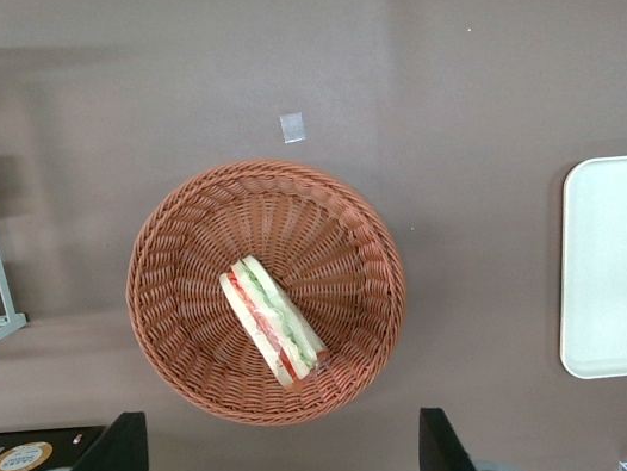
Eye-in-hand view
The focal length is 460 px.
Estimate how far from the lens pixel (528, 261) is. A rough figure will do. 54 centimeters
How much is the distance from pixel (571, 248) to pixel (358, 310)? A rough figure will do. 26 centimeters
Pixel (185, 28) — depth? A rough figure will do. 50 centimeters
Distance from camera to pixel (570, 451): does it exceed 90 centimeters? nope
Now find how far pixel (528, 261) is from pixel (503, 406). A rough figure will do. 19 centimeters
